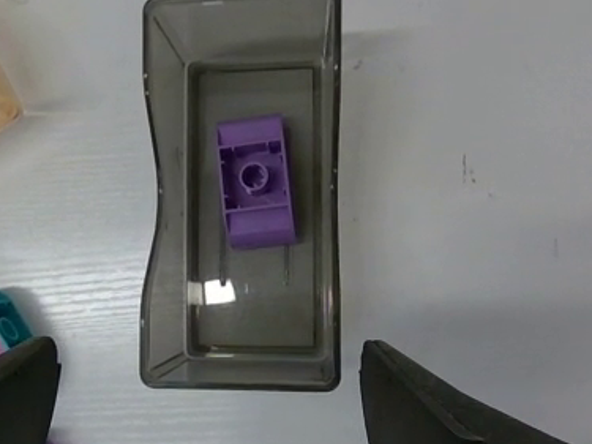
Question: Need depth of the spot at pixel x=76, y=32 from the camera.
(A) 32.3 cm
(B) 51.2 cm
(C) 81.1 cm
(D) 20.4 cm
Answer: A

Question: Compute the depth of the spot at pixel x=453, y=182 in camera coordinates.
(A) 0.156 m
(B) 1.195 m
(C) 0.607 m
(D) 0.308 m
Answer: D

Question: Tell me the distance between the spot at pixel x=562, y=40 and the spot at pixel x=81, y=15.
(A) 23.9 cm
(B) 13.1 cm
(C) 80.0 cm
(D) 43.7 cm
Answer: A

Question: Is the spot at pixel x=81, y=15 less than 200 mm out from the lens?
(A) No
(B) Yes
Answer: A

